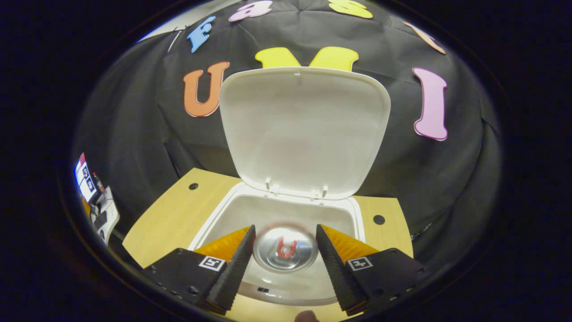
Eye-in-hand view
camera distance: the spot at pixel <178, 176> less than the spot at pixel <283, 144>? No.
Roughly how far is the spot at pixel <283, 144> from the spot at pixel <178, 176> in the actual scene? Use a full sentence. From the spot at pixel <283, 144> to the spot at pixel <178, 176> it is 96 centimetres.
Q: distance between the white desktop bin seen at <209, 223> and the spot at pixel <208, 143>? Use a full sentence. The real-world distance between the white desktop bin seen at <209, 223> and the spot at pixel <208, 143> is approximately 58 centimetres.
